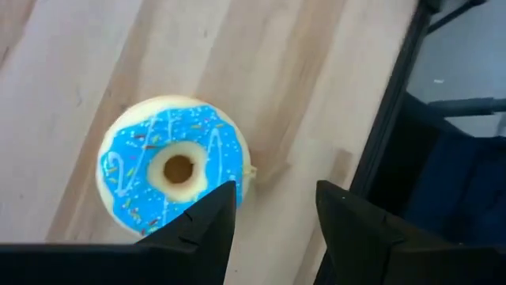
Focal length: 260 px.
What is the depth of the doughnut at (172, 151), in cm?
12.7
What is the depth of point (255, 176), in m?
0.175
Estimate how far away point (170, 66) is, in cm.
14.9
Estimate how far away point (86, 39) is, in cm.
13.3
